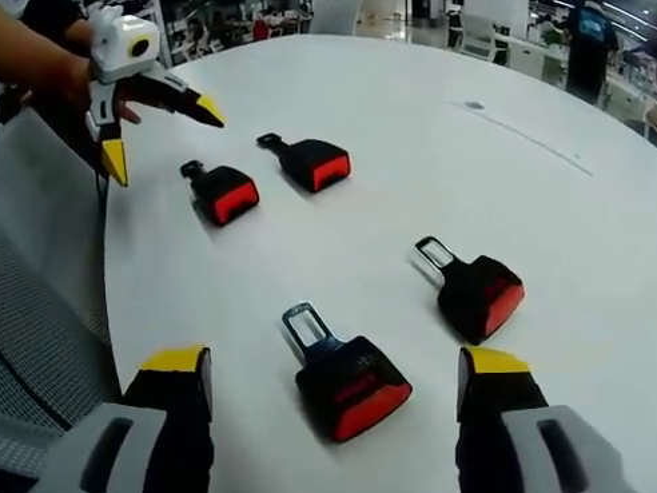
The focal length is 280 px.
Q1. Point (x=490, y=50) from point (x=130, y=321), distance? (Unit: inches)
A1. About 146.4in.

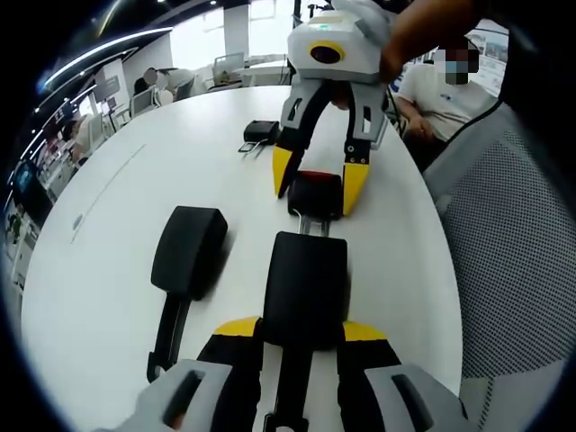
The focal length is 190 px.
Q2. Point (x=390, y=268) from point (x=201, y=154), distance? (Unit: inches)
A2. About 11.8in.

